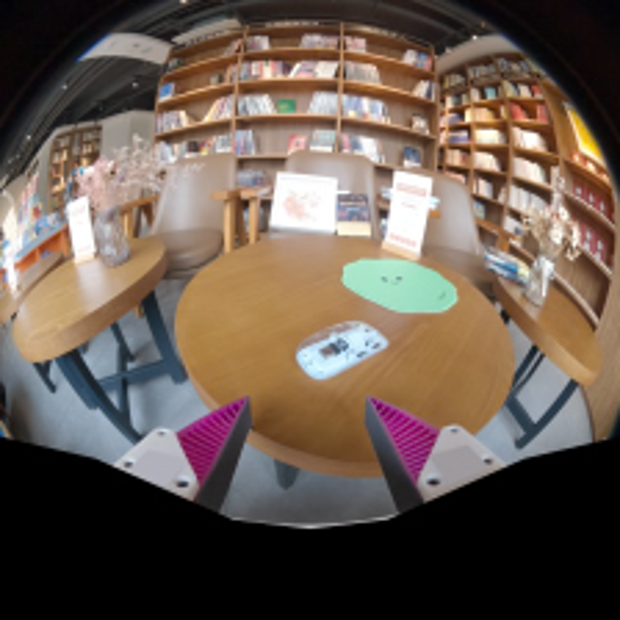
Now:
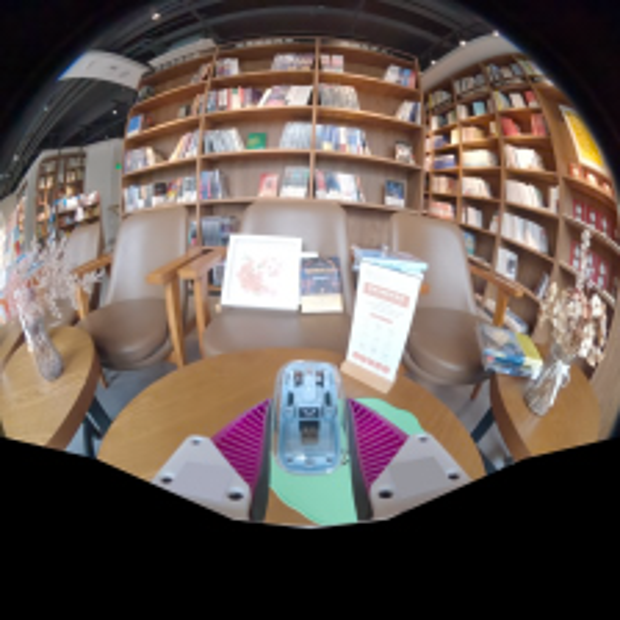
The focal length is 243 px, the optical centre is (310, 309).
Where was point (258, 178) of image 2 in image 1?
[287, 139]
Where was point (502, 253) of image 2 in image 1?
[509, 221]
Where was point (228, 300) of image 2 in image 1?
[275, 222]
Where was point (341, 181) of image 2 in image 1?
[364, 144]
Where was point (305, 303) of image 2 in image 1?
[341, 228]
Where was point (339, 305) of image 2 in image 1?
[368, 231]
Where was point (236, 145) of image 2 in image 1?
[268, 109]
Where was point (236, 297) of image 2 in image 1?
[282, 221]
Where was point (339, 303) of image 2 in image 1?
[368, 229]
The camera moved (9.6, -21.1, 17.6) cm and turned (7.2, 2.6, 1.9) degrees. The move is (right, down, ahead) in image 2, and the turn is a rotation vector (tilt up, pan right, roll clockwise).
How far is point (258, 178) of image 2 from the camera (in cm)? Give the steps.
Match in image 1: (287, 139)
Lens distortion: too large to triangulate
Estimated depth: about 182.4 cm
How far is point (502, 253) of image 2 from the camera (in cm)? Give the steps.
Match in image 1: (509, 221)
Lens distortion: too large to triangulate
Estimated depth: about 176.7 cm
